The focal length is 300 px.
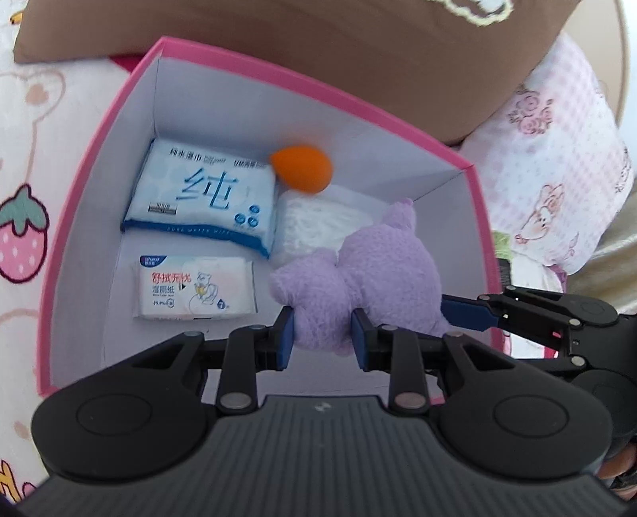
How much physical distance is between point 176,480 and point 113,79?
1.057 ft

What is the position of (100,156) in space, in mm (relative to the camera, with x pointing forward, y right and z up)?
(110, -107, 43)

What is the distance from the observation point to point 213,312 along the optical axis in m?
0.187

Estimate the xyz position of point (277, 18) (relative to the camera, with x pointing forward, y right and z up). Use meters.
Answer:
(0.216, -0.042, 0.212)

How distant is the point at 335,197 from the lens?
29.2cm

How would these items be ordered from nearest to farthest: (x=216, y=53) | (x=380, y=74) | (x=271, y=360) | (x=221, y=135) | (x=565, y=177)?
(x=271, y=360) < (x=216, y=53) < (x=221, y=135) < (x=380, y=74) < (x=565, y=177)

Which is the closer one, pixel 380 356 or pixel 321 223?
pixel 380 356

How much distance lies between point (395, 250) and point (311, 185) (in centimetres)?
10.3

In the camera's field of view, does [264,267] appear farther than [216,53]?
Yes

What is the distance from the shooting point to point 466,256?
0.247m

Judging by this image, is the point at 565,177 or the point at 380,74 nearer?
the point at 380,74

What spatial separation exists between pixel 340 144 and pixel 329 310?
0.149 m

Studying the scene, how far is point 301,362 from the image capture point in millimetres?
225

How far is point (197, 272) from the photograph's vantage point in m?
0.190

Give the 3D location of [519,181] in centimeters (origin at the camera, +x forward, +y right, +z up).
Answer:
(36.3, 29.3, 9.6)

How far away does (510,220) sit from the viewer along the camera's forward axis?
0.403 m

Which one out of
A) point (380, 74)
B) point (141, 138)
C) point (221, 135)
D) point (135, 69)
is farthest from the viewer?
point (380, 74)

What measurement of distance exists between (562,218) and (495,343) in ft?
1.427

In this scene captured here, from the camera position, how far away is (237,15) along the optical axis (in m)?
0.204

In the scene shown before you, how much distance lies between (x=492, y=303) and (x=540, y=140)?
13.84 inches

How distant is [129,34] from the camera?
185 mm

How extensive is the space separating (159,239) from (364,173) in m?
0.191

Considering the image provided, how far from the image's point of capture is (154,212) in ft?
0.612
